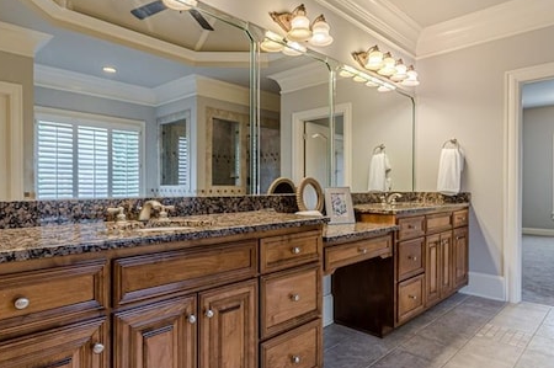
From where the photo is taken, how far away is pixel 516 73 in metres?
3.21

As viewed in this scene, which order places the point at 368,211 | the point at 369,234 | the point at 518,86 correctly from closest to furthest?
the point at 369,234
the point at 368,211
the point at 518,86

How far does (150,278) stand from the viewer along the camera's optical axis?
3.88 feet

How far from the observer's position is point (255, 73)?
2240 mm

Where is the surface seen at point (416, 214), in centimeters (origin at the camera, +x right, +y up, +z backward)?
(107, -23, -269)

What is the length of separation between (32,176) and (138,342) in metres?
0.81

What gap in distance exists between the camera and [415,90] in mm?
3858

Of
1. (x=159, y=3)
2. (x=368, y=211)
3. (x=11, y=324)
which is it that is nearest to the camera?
(x=11, y=324)

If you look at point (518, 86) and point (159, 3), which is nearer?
point (159, 3)

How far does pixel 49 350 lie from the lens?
99cm

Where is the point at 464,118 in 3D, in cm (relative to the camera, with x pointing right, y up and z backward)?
(190, 66, -353)

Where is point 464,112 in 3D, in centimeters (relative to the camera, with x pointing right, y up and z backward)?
(190, 72, -353)

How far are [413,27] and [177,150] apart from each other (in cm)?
291

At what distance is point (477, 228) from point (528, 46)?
1.75 meters

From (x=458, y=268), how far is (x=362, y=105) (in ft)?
5.77

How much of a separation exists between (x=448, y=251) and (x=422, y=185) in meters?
0.90

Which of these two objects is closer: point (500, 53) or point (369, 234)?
point (369, 234)

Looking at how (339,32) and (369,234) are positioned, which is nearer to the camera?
(369,234)

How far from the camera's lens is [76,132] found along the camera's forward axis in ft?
5.09

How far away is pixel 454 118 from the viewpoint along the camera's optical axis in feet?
11.8

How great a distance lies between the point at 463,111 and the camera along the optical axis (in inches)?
139

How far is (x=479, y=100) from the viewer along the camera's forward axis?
344 cm

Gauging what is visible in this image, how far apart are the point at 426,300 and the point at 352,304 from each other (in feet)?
2.05
